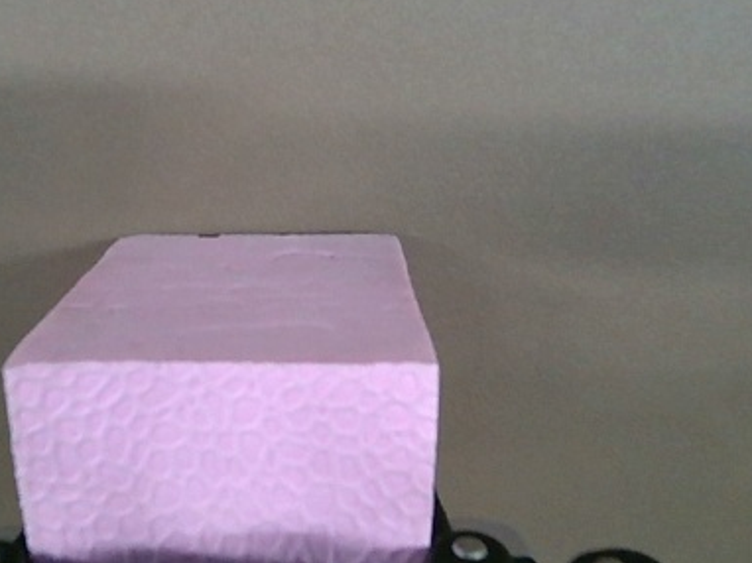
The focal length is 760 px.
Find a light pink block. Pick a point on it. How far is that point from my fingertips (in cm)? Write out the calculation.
Where the fingertips would meet: at (252, 473), depth ≈ 16.4 cm
Light pink block: at (225, 398), depth ≈ 10.1 cm
Ahead = object depth − fingertip depth = 10.1 − 16.4 = -6.3 cm
Right of the fingertips ≈ 0.1 cm
Down from the fingertips ≈ -3.3 cm
Straight-line distance = √(ahead² + right² + down²) = √((-6.3)² + 0.1² + (-3.3)²) = 7.1 cm
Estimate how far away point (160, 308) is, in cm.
12.1
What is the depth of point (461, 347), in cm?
17.7
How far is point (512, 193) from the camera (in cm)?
16.7
